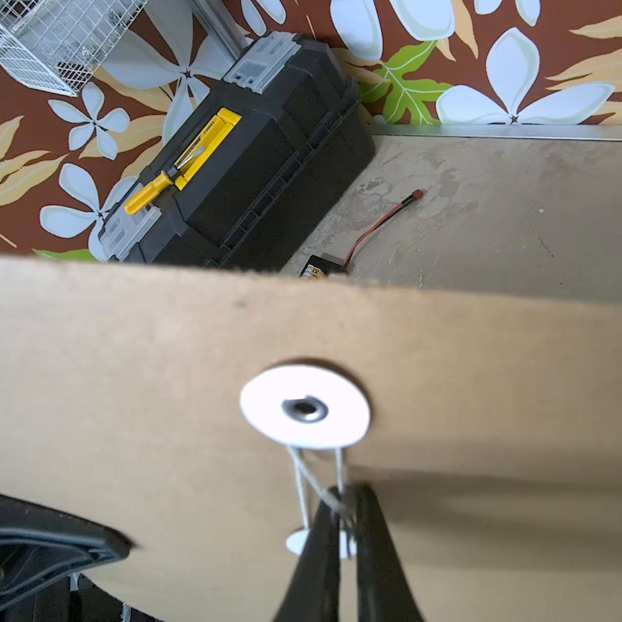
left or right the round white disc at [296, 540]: left
